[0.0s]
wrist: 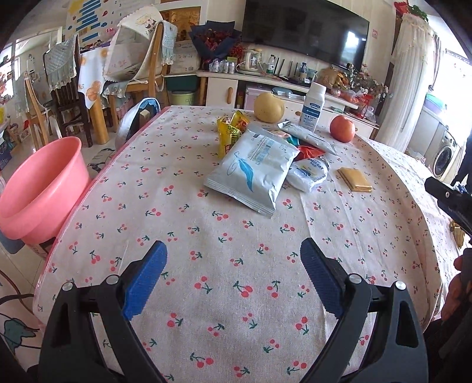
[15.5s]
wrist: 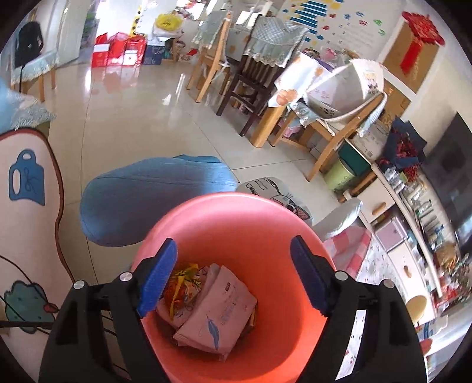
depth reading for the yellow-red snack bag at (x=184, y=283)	8.8 inches
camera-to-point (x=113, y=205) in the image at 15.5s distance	7.5 inches
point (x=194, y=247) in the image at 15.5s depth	8.3 inches
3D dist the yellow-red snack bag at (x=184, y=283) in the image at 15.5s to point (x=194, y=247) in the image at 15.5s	2.6 inches
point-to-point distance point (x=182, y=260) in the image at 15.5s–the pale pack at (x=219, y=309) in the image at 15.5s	3.7 inches
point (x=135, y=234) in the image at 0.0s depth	6.8 inches
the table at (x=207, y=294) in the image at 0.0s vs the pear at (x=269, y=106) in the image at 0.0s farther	The pear
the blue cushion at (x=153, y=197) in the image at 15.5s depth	8.5 inches
